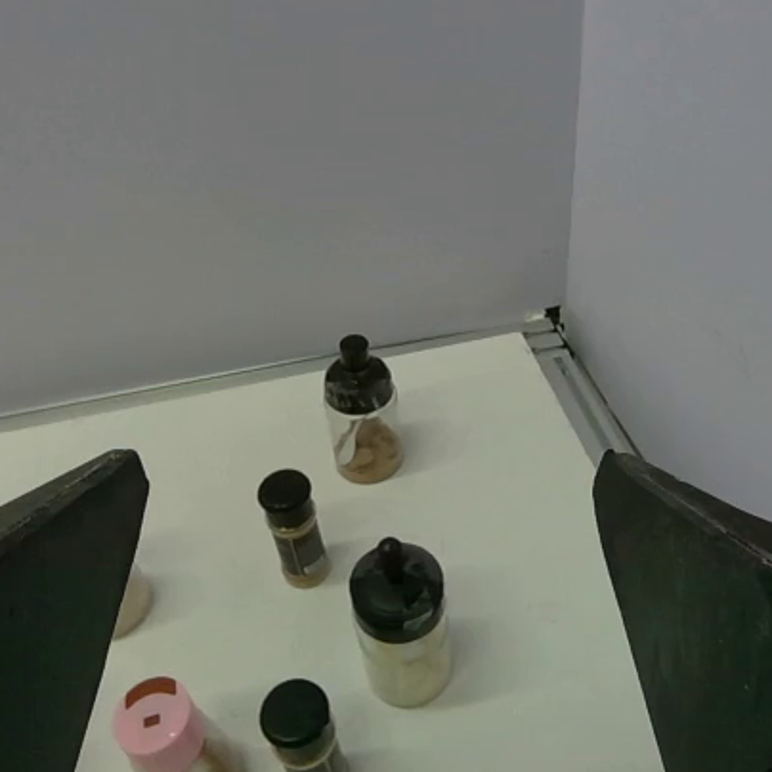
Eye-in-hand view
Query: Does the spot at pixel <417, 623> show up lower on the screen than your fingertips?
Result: Yes.
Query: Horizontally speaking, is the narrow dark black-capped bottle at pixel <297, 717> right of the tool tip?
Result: No.
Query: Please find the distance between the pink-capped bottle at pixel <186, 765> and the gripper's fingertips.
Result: Something like 37.2cm.
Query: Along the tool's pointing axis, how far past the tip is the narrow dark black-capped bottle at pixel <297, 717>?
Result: 4.4cm in the pointing direction.
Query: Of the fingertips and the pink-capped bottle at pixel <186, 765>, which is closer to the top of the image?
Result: The fingertips are nearer the top of the image than the pink-capped bottle at pixel <186, 765>.
